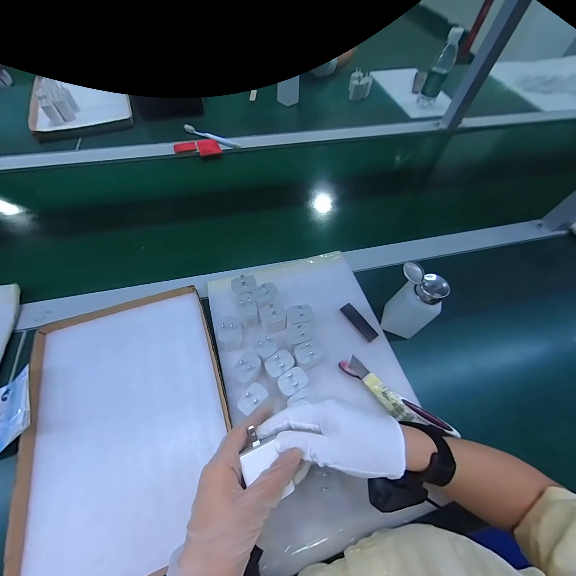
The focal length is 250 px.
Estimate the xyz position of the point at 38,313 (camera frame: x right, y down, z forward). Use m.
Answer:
(-0.429, 0.043, 0.436)

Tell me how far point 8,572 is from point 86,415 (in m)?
0.15

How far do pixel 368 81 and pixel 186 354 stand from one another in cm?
99.5

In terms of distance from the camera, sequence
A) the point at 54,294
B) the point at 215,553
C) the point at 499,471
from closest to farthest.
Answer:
the point at 215,553 → the point at 499,471 → the point at 54,294

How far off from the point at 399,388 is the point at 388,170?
0.98 m

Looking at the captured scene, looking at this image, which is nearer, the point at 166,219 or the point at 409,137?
the point at 166,219

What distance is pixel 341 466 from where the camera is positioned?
0.23 meters

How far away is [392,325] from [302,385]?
23.7 cm

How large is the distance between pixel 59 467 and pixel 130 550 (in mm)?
133

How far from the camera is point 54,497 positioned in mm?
304

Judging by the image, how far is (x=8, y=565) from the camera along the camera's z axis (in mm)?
274

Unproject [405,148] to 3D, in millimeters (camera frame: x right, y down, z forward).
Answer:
(450, -536, 972)

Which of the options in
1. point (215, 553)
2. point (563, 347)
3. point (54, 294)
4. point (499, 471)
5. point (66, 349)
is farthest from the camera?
point (563, 347)

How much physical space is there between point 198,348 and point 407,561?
0.34 meters

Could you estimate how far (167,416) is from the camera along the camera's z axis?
358mm

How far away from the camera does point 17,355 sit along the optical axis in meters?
0.40

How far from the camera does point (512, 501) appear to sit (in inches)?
10.64

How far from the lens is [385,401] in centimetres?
37.0

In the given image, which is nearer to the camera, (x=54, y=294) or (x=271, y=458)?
(x=271, y=458)

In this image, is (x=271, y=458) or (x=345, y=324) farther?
(x=345, y=324)

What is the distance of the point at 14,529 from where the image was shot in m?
0.29

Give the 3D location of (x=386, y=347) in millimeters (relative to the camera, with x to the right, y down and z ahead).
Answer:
(162, 98, 415)

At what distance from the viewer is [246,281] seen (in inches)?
16.40
